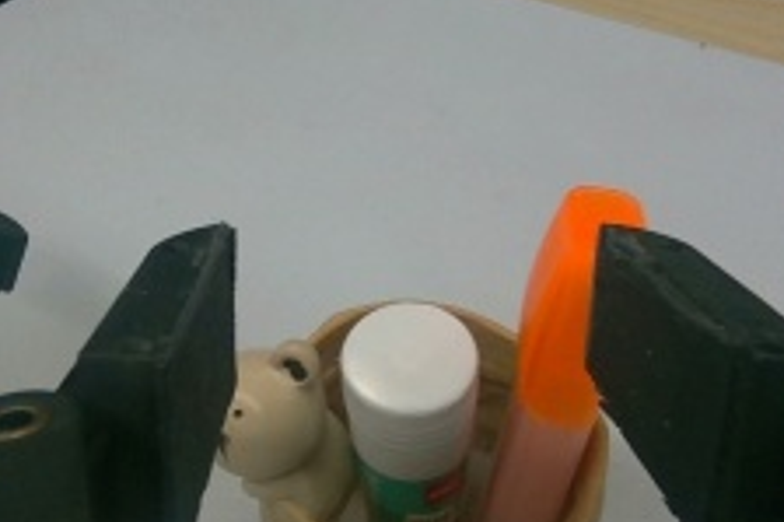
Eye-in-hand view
Is the pixel column number of the orange highlighter at (554, 397) lower than that of the image's centre column?
Answer: no
An arm moving in from the image's left side grabs the first object it reaches horizontally. Which is it, the orange highlighter at (554, 397) or the white cap at (411, 362)?
Answer: the white cap
